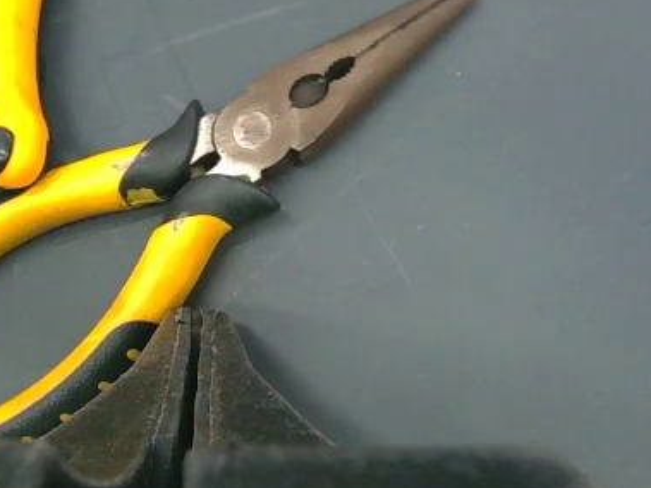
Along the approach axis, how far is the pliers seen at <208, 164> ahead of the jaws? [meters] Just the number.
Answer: 0.032
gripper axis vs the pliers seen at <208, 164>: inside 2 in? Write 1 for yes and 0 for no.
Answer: 1
